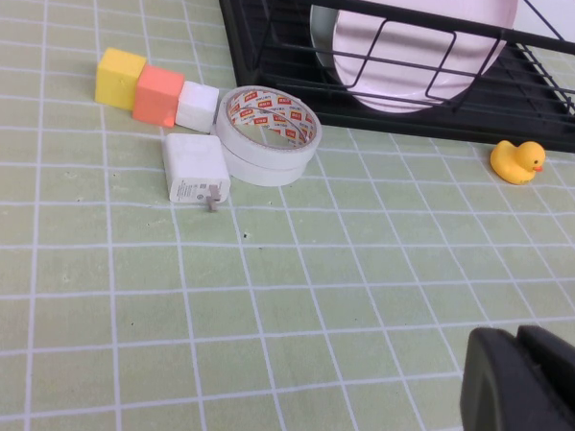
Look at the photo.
| closer: the spot at pixel (124, 263) or the spot at pixel (35, 96) | The spot at pixel (124, 263). |
| the spot at pixel (164, 300) to the spot at pixel (35, 96) dist | 22.9cm. |
| the spot at pixel (164, 300) camera depth | 38.8cm. |
| the spot at pixel (142, 35) depth from viewpoint | 60.2cm. |
| camera range to the spot at pixel (9, 88) | 49.0cm. |
| the spot at pixel (561, 148) distance from viewpoint | 68.6cm. |
| sensor-to-spot at pixel (186, 159) distance | 45.2cm. |
| the spot at pixel (186, 159) to the spot at pixel (124, 263) straight line | 9.8cm. |
